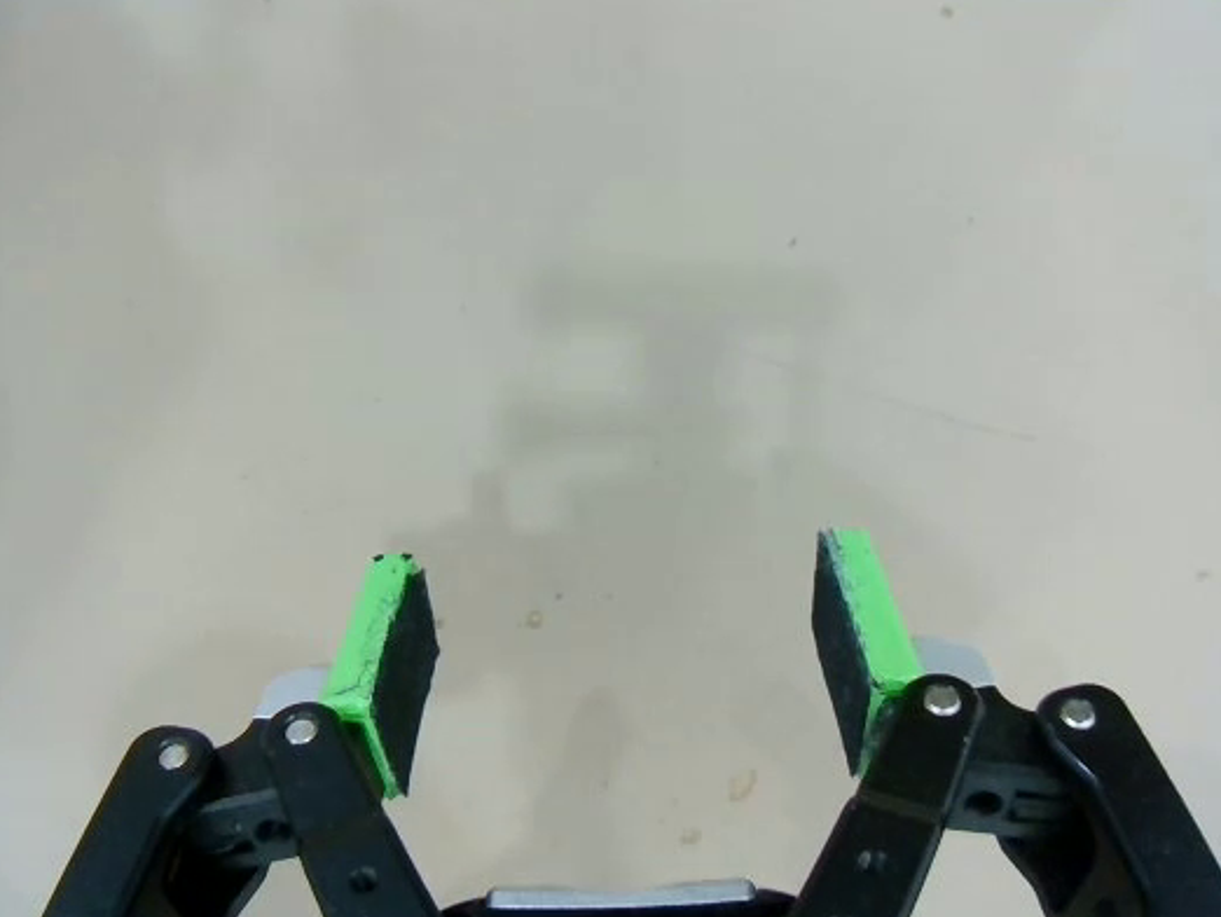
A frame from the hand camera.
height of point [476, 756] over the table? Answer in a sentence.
Its height is 0.0 cm.
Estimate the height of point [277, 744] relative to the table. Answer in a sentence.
It's 12.8 cm up.
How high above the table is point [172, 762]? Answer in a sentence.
Its height is 13.2 cm.
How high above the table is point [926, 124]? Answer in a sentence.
It's 0.0 cm up.
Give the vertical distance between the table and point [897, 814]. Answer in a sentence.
It's 14.3 cm up.
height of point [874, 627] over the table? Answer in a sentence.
It's 10.6 cm up.
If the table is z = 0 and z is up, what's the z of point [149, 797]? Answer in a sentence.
It's 13.8 cm up.
